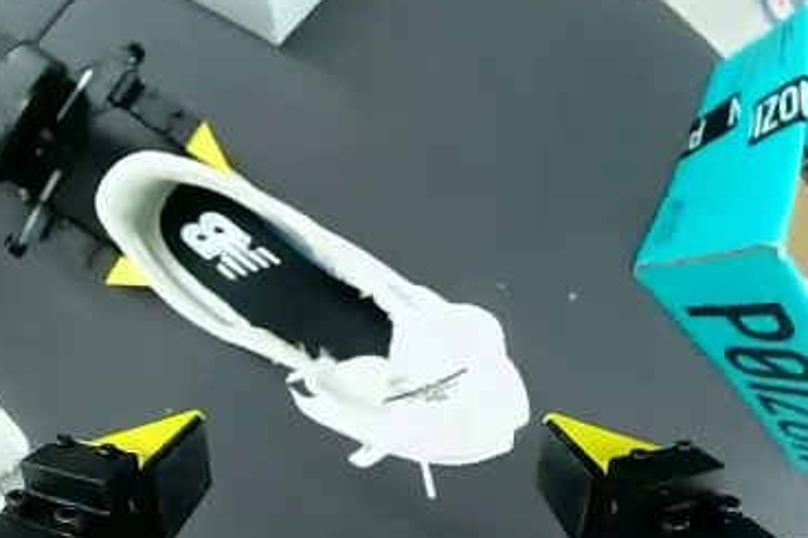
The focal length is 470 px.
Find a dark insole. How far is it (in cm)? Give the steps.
Pixel: (220, 240)
Endpoints: (246, 316), (296, 249)
Apparent span = √((296 − 246)² + (316 − 249)²) = 84 px
Actual span ≈ 5.2 cm
Depth = focal length × actual span ÷ apparent span = 470 × 5.2 ÷ 84 = 29.1 cm
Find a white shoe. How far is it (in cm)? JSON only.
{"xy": [345, 334], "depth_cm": 27.9}
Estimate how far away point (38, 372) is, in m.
0.288
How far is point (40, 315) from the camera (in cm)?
29.3
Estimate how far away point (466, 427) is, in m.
0.271
